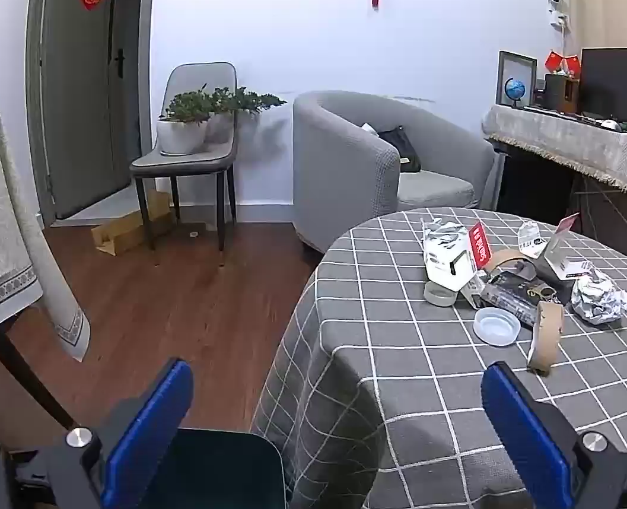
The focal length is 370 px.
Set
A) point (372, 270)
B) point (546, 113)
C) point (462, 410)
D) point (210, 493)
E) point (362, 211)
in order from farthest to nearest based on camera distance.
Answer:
point (546, 113), point (362, 211), point (210, 493), point (372, 270), point (462, 410)

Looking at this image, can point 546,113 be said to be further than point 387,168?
Yes

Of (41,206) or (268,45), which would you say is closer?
(268,45)

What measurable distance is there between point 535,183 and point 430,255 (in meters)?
1.600

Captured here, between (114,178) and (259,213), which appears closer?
(259,213)

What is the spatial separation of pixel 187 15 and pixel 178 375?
6.165 feet

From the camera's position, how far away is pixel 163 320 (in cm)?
111.5

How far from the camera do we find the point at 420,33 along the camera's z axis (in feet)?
4.861

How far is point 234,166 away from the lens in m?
1.776

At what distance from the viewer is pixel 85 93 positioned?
1.955 meters

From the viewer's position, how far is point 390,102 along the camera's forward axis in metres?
1.535

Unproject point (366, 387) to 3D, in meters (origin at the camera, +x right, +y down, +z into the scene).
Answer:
(0.034, 0.087, 0.225)

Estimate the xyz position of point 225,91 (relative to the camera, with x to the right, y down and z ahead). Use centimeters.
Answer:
(-39.5, -72.1, 146.9)

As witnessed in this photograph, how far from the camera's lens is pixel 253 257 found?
60.51 inches

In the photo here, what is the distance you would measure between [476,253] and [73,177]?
2.531 meters

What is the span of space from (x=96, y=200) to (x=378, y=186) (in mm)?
2192

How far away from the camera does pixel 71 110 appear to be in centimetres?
187.9

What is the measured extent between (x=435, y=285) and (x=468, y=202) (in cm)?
118.1

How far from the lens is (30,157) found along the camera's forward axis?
1.661 m

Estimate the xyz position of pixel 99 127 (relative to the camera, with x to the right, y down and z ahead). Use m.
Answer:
(-1.538, -0.903, 2.174)

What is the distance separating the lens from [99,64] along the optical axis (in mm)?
1990

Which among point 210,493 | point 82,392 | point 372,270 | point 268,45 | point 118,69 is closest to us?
point 372,270

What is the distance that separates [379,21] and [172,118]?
1.048 meters
